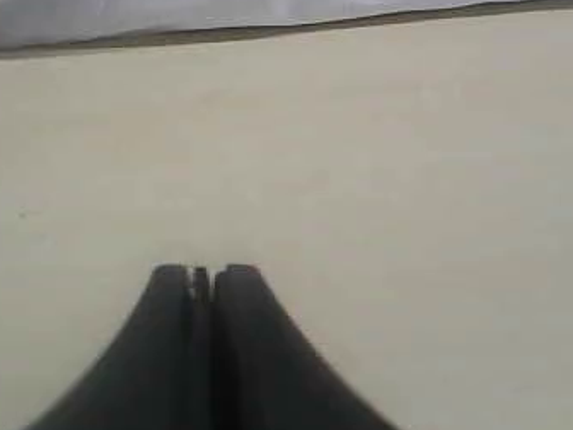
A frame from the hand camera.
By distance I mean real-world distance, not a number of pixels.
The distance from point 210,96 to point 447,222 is 203 millimetres.
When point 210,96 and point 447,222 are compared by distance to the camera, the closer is point 447,222.
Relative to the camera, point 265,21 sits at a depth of 636 millimetres.
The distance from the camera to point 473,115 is 537 millimetres.
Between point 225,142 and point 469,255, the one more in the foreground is point 469,255.
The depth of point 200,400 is 98 millimetres.
